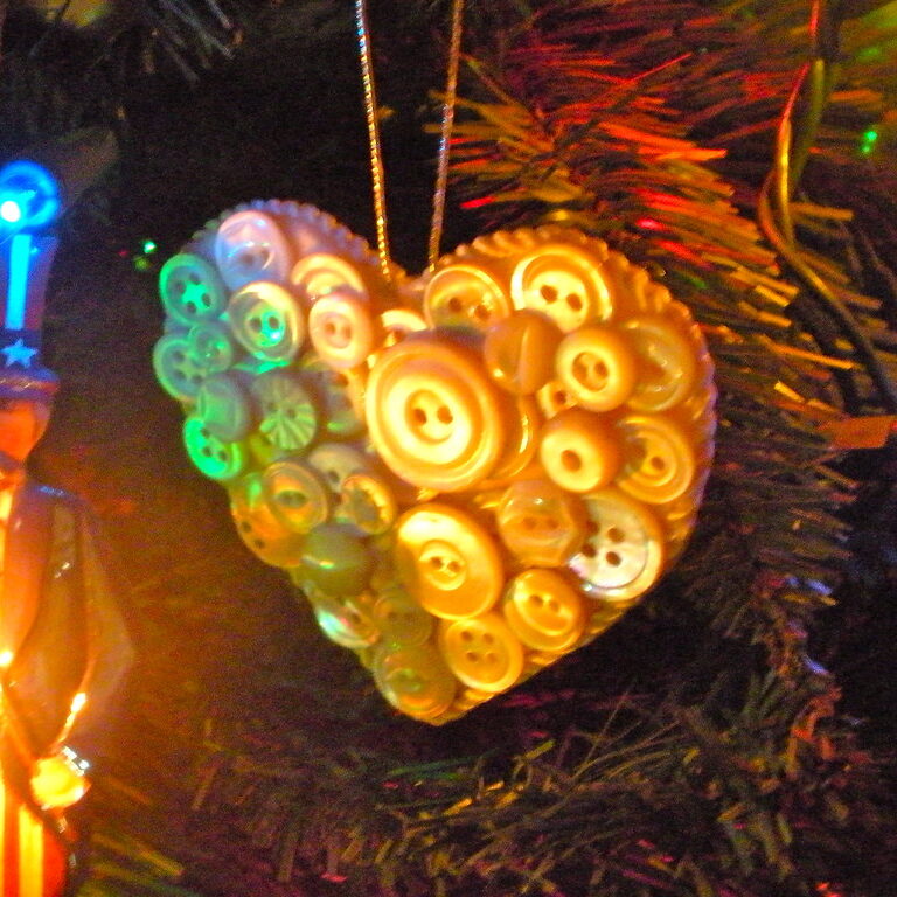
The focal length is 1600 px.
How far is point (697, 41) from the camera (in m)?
0.225
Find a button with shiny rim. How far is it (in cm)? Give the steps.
Pixel: (433, 415)
Edge pixels: (396, 345), (471, 485)
Size in the image = √((471 − 396)² + (485 − 345)²) = 159 px
True size ≈ 2.2 cm
Distance = focal length × true size ÷ size in the image = 1600 × 2.2 ÷ 159 = 22.1 cm
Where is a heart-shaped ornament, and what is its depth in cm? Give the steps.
Pixel: (439, 435)
Edge pixels: (164, 304), (678, 551)
Size in the image = √((678 − 164)² + (551 − 304)²) = 570 px
True size ≈ 8.0 cm
Distance = focal length × true size ÷ size in the image = 1600 × 8.0 ÷ 570 = 22.5 cm
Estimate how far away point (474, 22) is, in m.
0.232
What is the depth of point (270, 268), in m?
0.236
